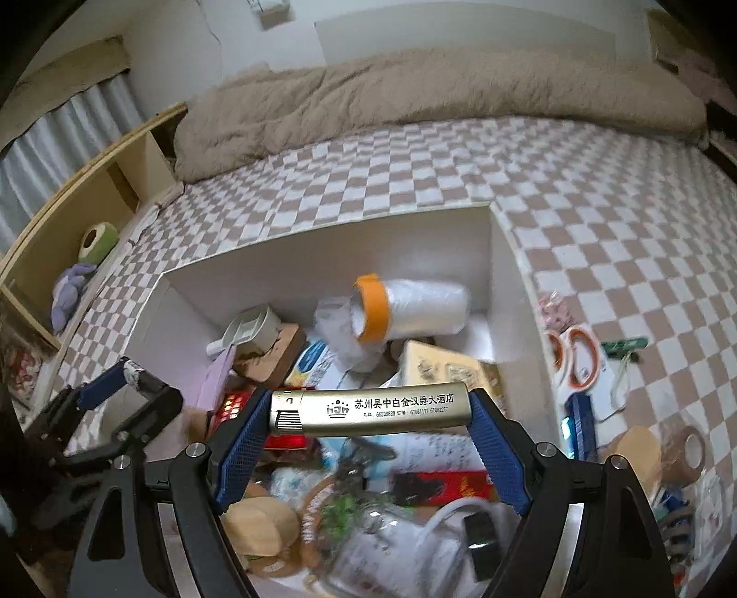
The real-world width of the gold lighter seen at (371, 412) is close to 1.8 centimeters.
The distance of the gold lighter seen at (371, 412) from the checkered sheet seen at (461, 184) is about 39.9 centimeters.
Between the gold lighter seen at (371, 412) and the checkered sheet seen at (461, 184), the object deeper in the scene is the checkered sheet.
